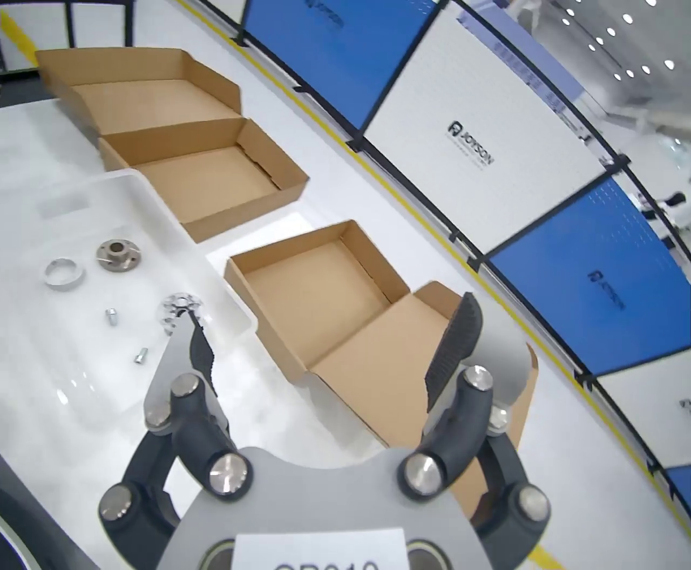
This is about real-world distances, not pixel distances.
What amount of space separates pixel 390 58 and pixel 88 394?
7.520ft

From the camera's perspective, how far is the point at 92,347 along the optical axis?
12.21 inches

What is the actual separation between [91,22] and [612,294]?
3.661m

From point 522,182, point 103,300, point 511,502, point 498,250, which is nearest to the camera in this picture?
point 511,502

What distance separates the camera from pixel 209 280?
37.6 cm

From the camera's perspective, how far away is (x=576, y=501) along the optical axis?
4.509ft

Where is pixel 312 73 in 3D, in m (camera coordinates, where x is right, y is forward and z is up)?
(-0.186, 2.001, 1.670)

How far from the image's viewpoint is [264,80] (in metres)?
1.910

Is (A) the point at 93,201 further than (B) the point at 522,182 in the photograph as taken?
No

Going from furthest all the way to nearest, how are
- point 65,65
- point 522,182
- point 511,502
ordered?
point 522,182 → point 65,65 → point 511,502

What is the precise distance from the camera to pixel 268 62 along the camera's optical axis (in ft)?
6.769

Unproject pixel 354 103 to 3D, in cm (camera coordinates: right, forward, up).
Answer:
(14.3, 200.1, 141.3)

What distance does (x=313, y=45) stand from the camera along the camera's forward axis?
1882mm

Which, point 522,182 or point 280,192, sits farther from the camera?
point 522,182

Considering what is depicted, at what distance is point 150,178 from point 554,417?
2388 mm

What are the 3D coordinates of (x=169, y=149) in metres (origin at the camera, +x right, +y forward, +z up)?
(-0.327, 0.498, 0.263)

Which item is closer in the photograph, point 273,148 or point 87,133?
point 87,133

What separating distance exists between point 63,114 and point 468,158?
2033mm

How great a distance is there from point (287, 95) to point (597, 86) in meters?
3.224

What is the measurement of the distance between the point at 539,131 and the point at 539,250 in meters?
0.780

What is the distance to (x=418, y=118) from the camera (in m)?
1.809

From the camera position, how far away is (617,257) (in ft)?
5.139

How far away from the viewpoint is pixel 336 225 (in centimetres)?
56.3
